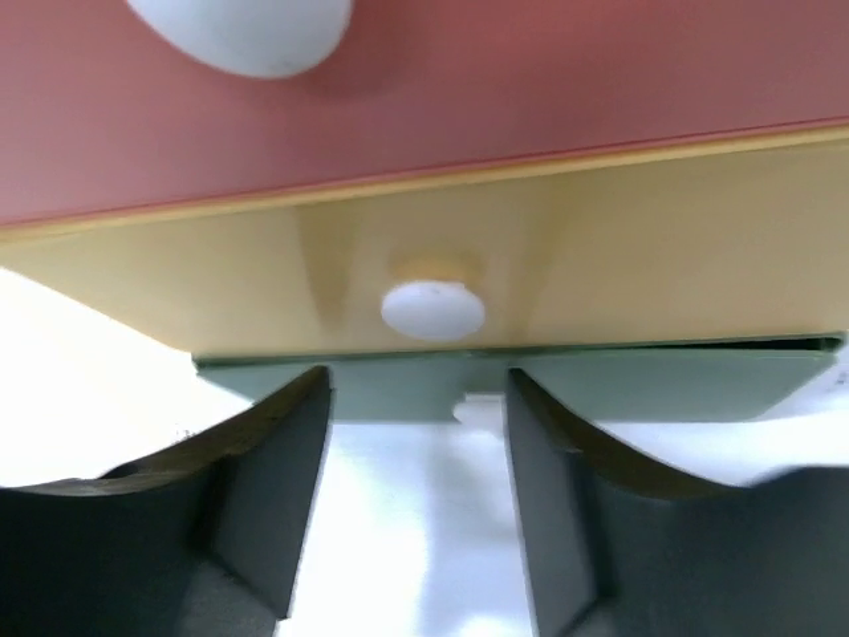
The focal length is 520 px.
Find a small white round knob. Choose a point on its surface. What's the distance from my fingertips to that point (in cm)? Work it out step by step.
Where the fingertips would meet: pixel (415, 381), depth ~ 14.9 cm
Small white round knob: pixel (429, 311), depth ~ 10.8 cm
Forward = object depth - fingertip depth = 10.8 - 14.9 = -4.1 cm
Right of the fingertips ~ 0.4 cm
Down from the fingertips ~ -2.0 cm
Total distance = sqrt(forward**2 + right**2 + down**2) = sqrt((-4.1)**2 + 0.4**2 + (-2.0)**2) = 4.6 cm
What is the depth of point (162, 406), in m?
0.251
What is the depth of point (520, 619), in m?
0.178
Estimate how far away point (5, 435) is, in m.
0.268
